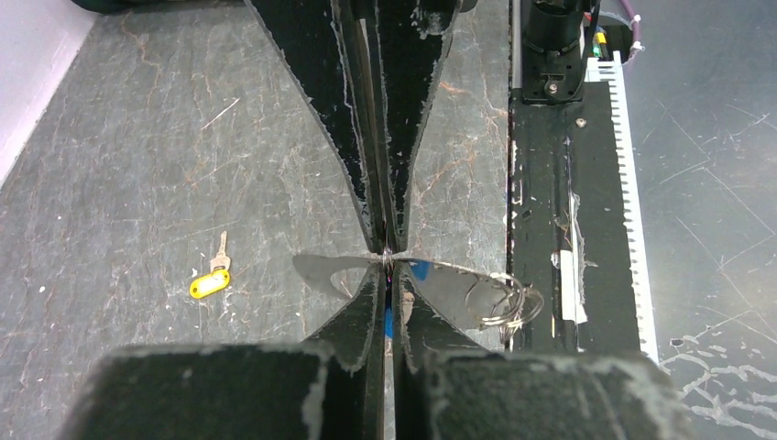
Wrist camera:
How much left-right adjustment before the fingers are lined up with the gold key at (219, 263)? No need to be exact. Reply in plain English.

The left/right gap between the gripper fingers and the gold key at (219, 263) measures 20 centimetres left.

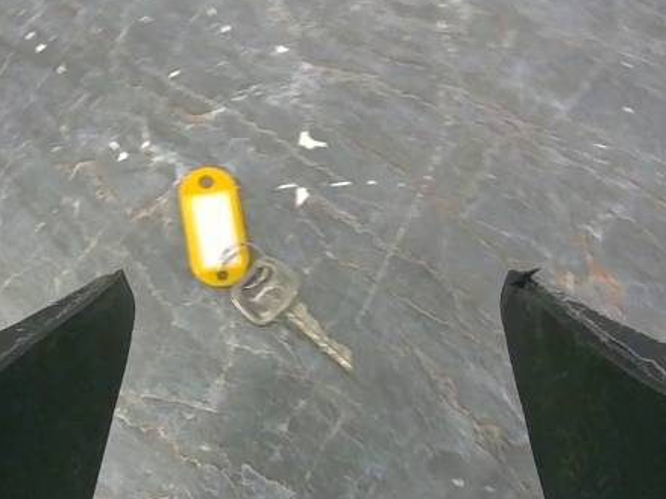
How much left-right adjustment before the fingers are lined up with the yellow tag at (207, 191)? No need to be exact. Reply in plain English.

The left/right gap between the gripper fingers and the yellow tag at (207, 191) measures 4 centimetres left.

